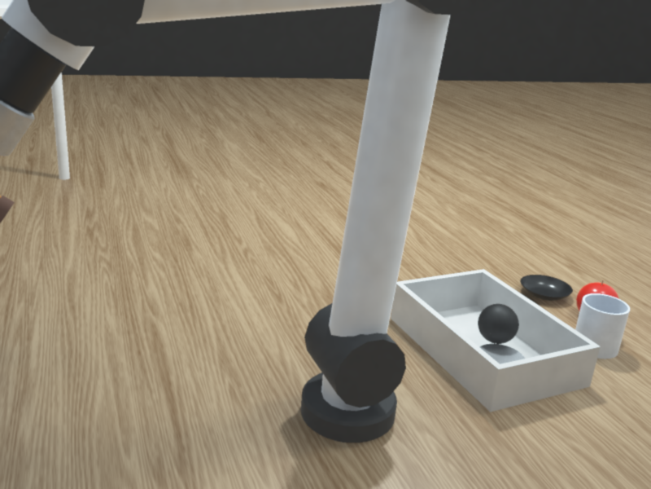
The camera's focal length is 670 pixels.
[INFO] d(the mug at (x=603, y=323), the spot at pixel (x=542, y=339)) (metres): 0.105
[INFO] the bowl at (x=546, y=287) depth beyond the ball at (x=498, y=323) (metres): 0.328
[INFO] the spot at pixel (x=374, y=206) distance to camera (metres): 0.826
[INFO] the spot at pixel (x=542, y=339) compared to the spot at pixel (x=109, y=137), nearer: spot at pixel (x=542, y=339)
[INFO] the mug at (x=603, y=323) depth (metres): 1.152
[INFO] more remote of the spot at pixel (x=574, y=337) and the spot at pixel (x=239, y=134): spot at pixel (x=239, y=134)
